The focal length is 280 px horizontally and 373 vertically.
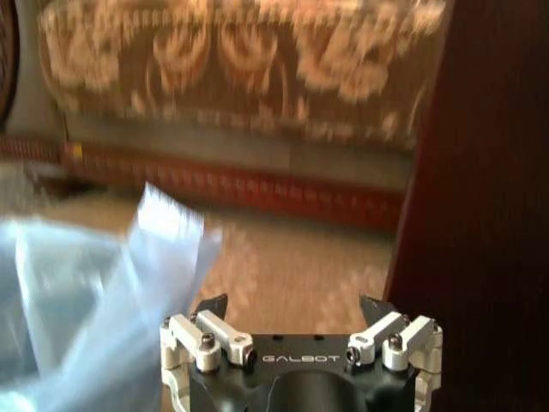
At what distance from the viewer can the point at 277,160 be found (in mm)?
742

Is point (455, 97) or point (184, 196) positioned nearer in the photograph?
point (455, 97)

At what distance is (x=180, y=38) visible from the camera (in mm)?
617

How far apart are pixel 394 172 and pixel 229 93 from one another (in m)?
0.43

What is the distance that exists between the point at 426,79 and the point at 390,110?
80 mm

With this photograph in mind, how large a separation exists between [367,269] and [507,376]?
0.38 meters

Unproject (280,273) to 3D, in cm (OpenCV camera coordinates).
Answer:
(0.9, 12.1, 72.5)

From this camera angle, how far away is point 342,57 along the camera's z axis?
571mm

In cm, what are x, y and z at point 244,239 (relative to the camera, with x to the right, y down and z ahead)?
(-9.6, 6.2, 82.4)

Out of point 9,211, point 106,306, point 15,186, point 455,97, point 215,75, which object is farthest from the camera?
point 15,186

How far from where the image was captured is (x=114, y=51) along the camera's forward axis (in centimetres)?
64.4

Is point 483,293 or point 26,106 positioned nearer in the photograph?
point 483,293

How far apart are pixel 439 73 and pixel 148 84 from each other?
1.968ft

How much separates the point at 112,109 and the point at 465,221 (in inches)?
29.62

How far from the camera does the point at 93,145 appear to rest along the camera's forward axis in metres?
0.82

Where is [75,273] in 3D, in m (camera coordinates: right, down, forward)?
(-0.172, 0.040, 0.236)

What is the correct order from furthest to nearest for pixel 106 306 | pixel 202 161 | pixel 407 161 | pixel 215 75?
pixel 202 161, pixel 407 161, pixel 215 75, pixel 106 306

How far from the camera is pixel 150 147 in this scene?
0.79 metres

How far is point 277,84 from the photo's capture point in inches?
23.64

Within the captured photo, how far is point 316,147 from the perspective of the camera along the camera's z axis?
2.339ft

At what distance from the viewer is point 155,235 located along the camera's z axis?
218 millimetres

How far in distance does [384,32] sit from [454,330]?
16.95 inches

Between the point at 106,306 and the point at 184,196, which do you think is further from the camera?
the point at 184,196
